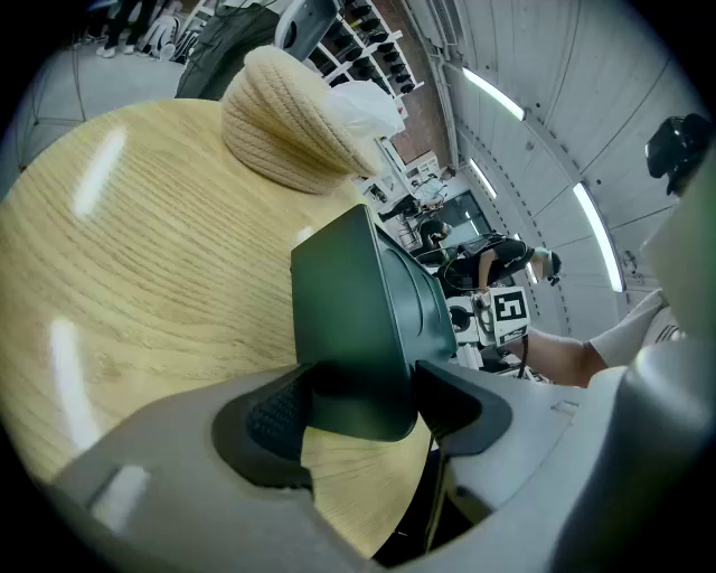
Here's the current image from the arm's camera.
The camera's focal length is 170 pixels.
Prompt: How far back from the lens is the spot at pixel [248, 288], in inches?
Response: 4.1 inches

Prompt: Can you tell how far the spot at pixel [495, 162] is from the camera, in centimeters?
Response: 290.8 centimeters

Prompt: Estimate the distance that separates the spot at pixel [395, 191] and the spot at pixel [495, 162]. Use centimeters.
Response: 347.8 centimeters

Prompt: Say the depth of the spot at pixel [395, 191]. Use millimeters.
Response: 1899 millimeters

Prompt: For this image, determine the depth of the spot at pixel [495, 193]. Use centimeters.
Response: 324.6 centimeters

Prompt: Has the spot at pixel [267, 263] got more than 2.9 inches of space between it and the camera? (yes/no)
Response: yes

